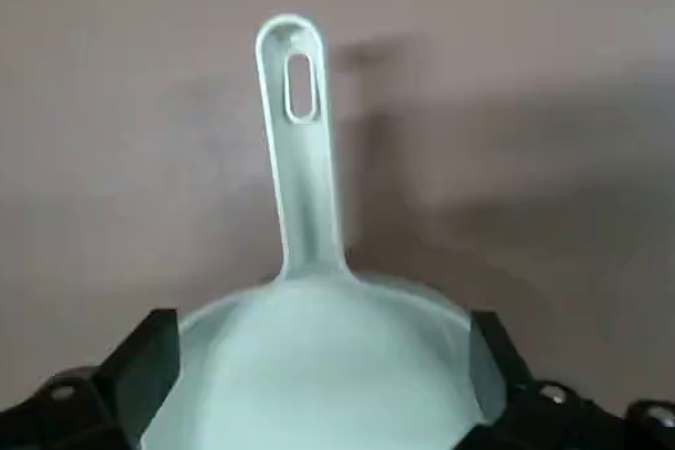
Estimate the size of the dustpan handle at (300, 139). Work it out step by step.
Real size ≈ 12.7 cm
Edge pixels: (287, 14), (314, 272)
Size in pixels = √((314 − 287)² + (272 − 14)²) = 259 px
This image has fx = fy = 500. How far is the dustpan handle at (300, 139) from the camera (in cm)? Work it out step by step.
Distance from the camera = focal length × real size ÷ size in pixels = 500 × 12.7 ÷ 259 = 24.5 cm
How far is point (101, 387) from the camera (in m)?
0.10
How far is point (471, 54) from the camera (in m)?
0.29
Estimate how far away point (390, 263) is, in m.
0.30
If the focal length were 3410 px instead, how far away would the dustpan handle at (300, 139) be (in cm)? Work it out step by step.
Distance from the camera = focal length × real size ÷ size in pixels = 3410 × 12.7 ÷ 259 = 167.2 cm
